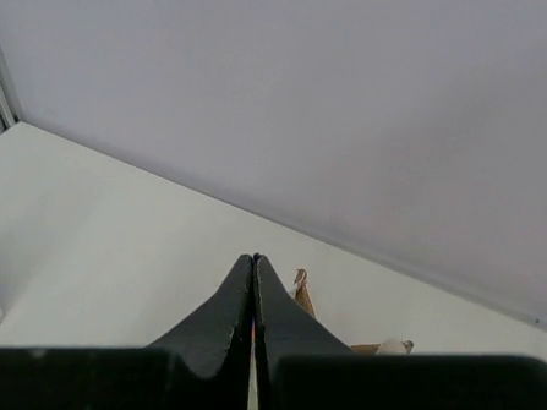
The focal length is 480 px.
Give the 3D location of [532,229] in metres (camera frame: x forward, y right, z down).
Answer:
(0.506, 0.271, 0.026)

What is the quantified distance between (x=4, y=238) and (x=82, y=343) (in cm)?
19.1

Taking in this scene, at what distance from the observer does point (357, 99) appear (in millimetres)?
488

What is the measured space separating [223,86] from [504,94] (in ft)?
0.953

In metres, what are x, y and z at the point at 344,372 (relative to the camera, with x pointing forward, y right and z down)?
(0.033, 0.005, 0.012)

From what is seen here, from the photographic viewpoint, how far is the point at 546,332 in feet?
1.842

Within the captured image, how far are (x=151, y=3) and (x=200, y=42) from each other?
0.066 meters

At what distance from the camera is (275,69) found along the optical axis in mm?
505

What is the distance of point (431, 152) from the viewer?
49.5 cm

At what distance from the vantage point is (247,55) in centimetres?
50.7

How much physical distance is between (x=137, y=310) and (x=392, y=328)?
0.290 metres

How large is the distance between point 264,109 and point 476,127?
22.3 centimetres

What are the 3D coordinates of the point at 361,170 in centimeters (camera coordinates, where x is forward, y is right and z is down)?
(54.7, 9.9, -3.9)

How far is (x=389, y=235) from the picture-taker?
59.5 centimetres

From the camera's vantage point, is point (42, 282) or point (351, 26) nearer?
point (351, 26)

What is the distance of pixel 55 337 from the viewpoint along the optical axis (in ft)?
1.657

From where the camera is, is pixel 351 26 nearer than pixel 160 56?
Yes

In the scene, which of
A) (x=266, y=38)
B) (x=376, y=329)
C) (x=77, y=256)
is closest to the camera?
(x=266, y=38)

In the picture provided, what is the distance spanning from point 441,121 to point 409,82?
50mm

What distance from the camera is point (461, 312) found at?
1.865 feet

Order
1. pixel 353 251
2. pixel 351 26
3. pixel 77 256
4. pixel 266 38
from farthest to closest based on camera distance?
pixel 353 251
pixel 77 256
pixel 266 38
pixel 351 26

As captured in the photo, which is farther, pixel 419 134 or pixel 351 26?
pixel 419 134

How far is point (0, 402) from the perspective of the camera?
0.031m
